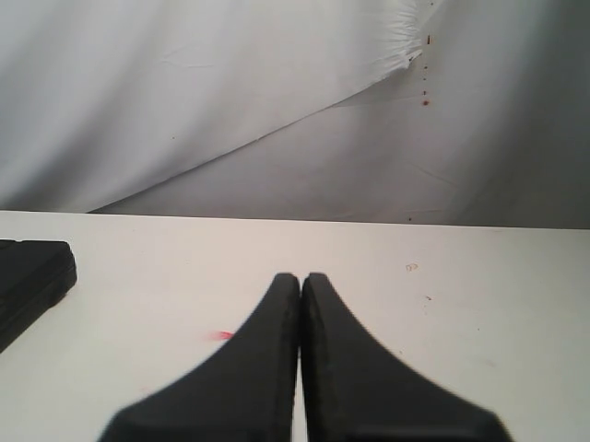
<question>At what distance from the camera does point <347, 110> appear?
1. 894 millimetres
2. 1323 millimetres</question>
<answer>1</answer>
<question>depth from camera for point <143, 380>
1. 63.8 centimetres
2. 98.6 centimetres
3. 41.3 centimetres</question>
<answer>3</answer>
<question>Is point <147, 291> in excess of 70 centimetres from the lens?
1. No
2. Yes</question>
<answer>1</answer>
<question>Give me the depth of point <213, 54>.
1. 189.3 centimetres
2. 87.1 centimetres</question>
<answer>2</answer>
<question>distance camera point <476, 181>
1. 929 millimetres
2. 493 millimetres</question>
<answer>1</answer>
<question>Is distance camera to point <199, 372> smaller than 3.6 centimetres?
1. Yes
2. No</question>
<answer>2</answer>
